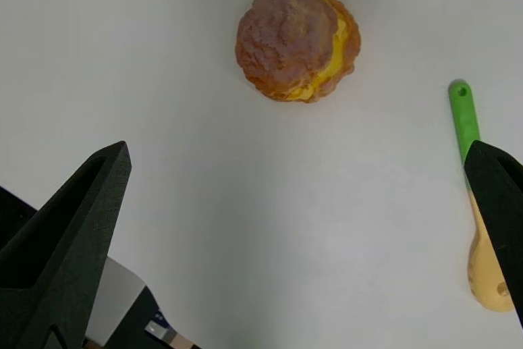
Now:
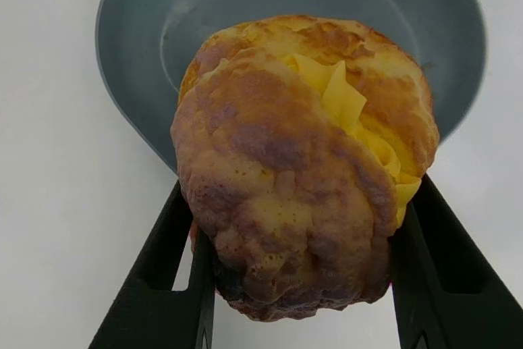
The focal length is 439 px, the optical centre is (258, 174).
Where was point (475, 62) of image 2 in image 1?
out of view
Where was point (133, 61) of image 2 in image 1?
out of view
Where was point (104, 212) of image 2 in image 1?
out of view
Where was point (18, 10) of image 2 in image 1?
out of view
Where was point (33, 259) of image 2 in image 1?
out of view
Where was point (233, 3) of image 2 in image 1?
out of view
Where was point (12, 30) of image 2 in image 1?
out of view
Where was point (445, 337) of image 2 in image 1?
on the gripper
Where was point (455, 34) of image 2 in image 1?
out of view
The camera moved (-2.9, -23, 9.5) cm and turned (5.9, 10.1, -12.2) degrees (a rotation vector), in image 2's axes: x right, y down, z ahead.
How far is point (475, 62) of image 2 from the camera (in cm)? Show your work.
In image 1: out of view, so can't triangulate
Estimated depth ~ 18.0 cm
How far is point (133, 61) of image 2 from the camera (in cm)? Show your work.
In image 1: out of view, so can't triangulate
Estimated depth ~ 18.5 cm
